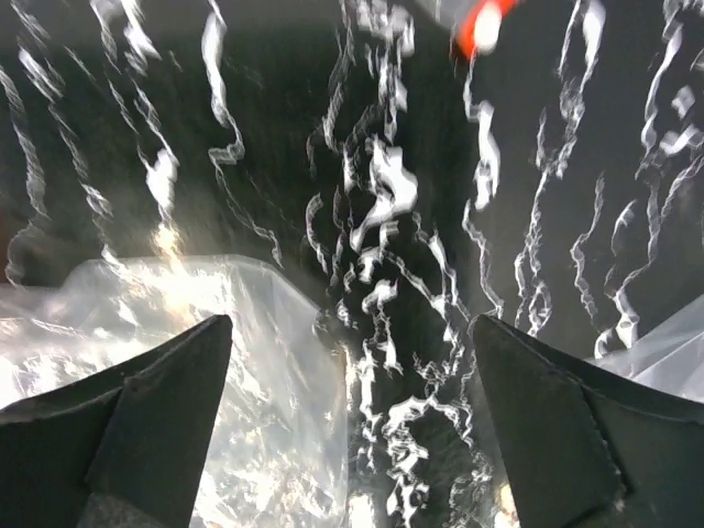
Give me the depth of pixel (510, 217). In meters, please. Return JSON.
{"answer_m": 0.244}

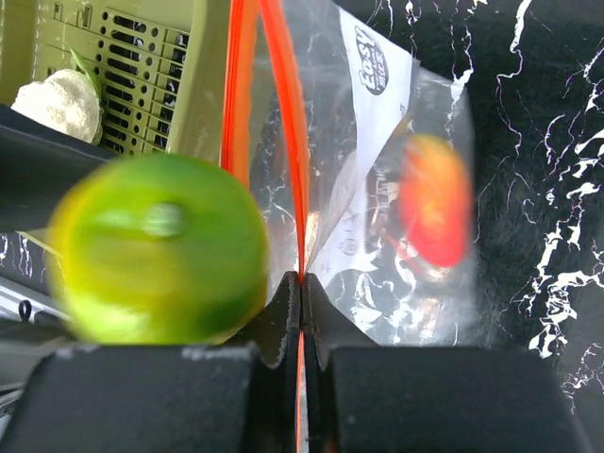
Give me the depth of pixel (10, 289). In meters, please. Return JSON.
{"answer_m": 0.629}

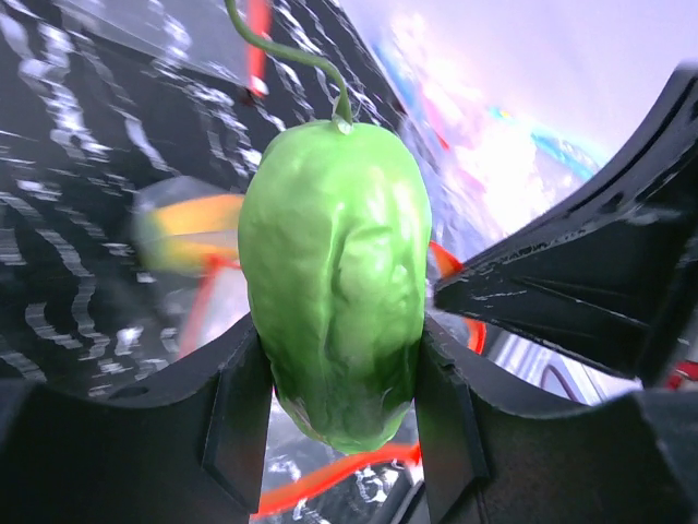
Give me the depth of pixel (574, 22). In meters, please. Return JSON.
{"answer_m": 0.484}

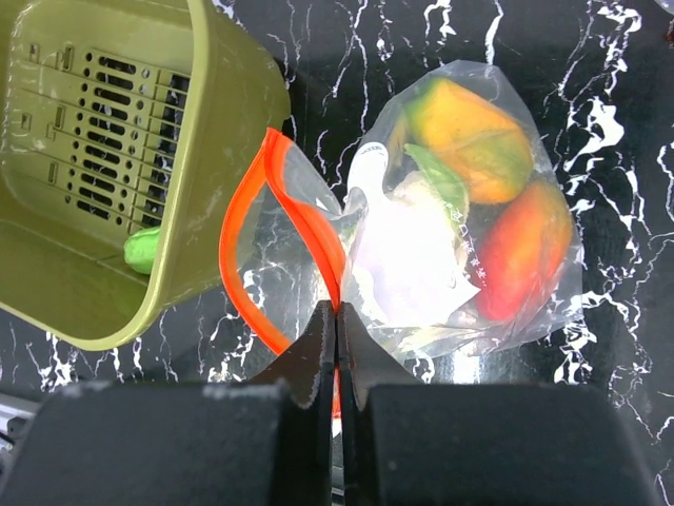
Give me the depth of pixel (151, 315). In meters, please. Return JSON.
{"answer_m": 0.269}

